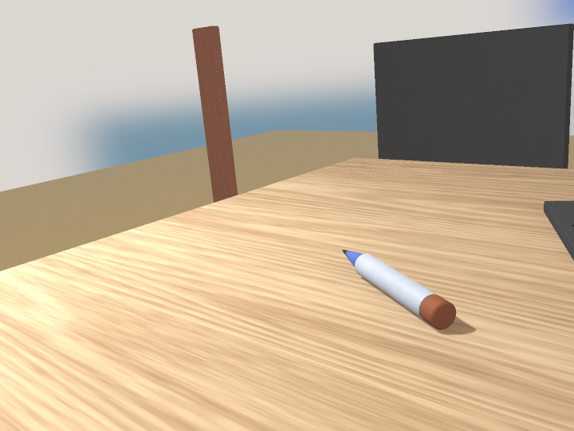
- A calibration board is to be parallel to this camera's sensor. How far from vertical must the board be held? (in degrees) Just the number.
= 15
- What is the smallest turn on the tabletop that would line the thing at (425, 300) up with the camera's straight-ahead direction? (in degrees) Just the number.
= 18
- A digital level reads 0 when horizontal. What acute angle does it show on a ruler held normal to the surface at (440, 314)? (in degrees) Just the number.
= 0
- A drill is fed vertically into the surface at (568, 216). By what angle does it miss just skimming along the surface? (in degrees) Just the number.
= 90
